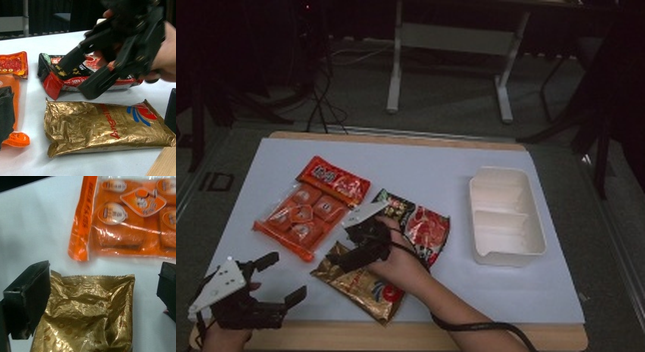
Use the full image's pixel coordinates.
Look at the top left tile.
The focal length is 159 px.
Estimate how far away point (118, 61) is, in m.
0.157
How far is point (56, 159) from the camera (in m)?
0.192
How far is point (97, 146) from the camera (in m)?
0.192
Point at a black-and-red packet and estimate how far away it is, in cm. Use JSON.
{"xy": [52, 83], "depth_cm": 29.2}
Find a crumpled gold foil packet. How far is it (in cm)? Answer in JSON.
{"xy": [102, 127], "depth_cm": 21.0}
